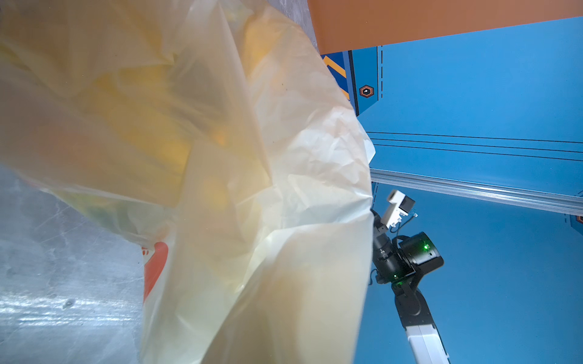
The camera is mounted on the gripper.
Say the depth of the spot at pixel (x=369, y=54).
551 millimetres from the camera.
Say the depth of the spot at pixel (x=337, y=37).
543 millimetres from the camera.
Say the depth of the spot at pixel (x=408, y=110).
648 millimetres from the camera.
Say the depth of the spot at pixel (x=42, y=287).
179 millimetres from the camera.
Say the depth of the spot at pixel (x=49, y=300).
184 millimetres from the camera.
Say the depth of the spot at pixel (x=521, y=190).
731 millimetres from the camera.
